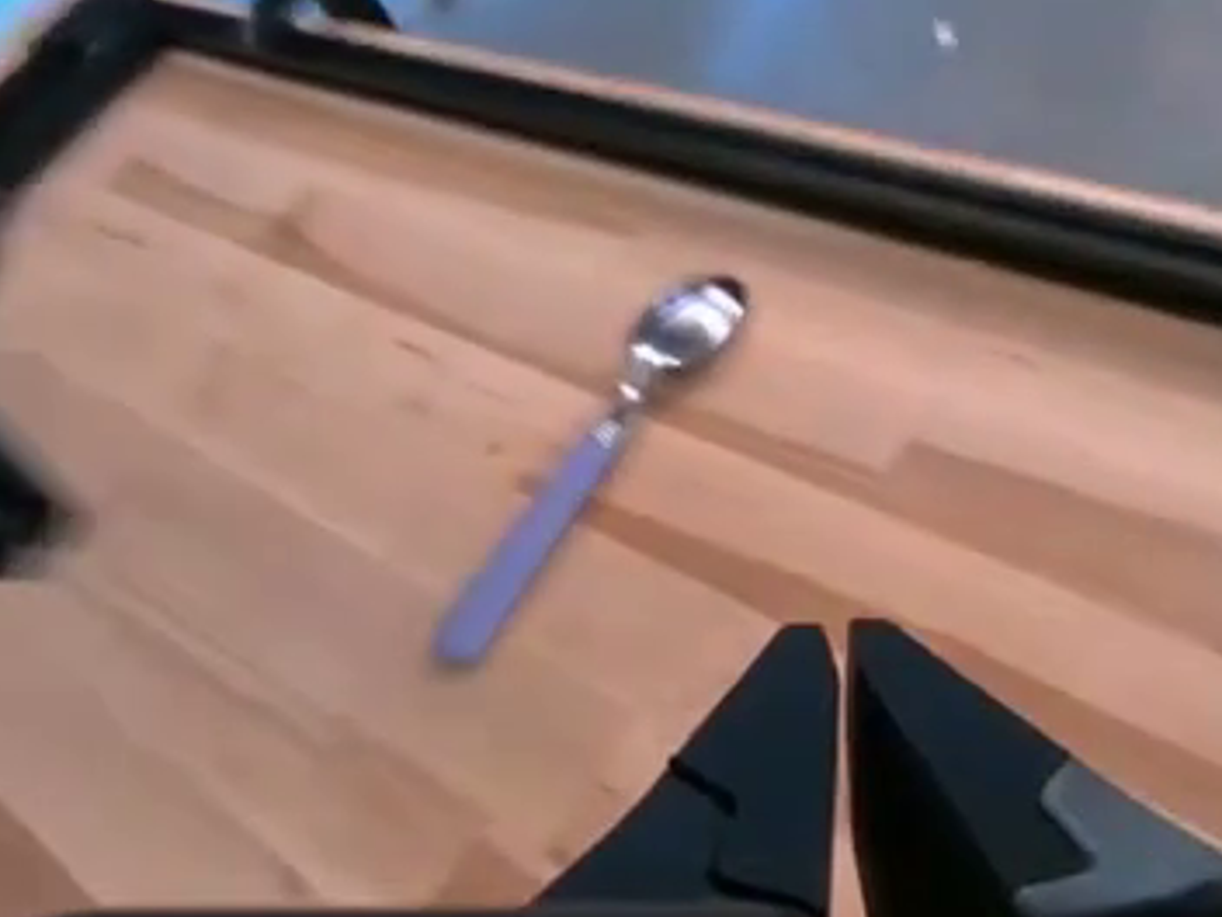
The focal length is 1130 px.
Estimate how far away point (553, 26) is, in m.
2.26
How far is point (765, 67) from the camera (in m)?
1.98
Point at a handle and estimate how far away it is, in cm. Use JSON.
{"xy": [487, 599], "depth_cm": 36.1}
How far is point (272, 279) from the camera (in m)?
0.49
